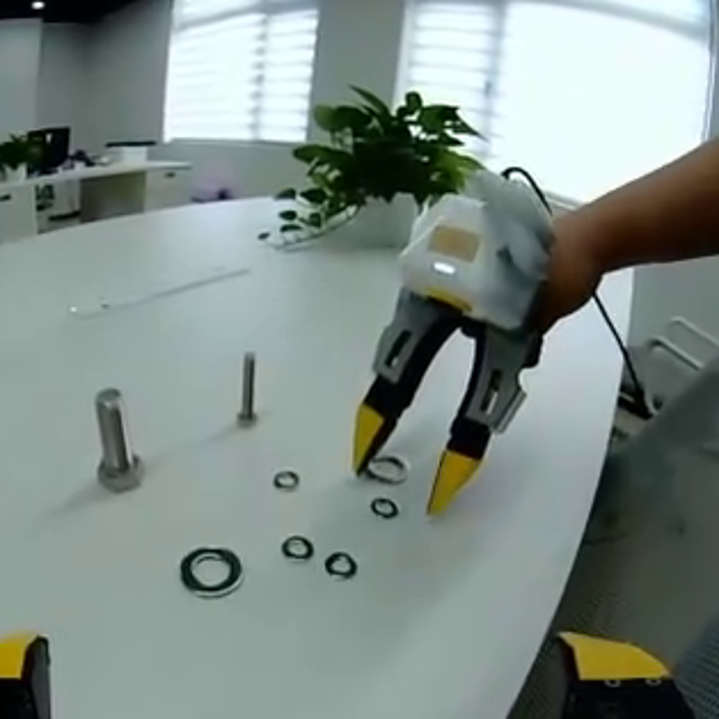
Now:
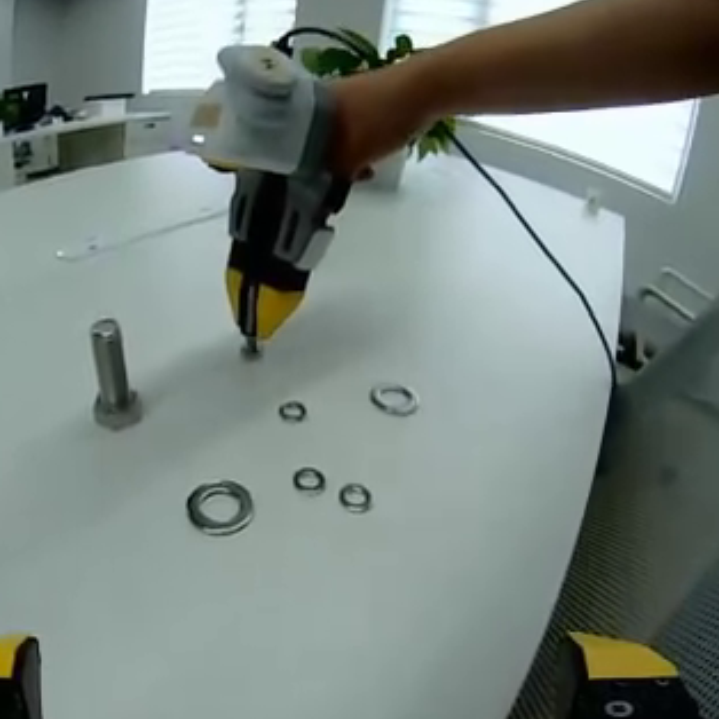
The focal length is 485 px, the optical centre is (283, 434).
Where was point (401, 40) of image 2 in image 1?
[412, 96]
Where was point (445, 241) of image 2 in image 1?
hidden
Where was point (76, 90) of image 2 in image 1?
[99, 135]
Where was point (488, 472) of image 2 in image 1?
[474, 542]
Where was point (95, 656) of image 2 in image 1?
[86, 703]
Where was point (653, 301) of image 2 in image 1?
[661, 351]
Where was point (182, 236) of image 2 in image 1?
[193, 297]
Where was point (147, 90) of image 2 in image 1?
[168, 138]
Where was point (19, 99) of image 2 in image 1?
[42, 142]
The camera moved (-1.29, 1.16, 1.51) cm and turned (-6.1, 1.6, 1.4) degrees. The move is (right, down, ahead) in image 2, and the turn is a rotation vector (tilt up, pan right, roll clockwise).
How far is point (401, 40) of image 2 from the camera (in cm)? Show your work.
Same point in image 1: (412, 96)
Lens distortion: too large to triangulate
Estimated depth ≈ 72.2 cm
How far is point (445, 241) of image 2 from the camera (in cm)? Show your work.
Same point in image 1: hidden, so can't triangulate
Estimated depth ≈ 68.4 cm
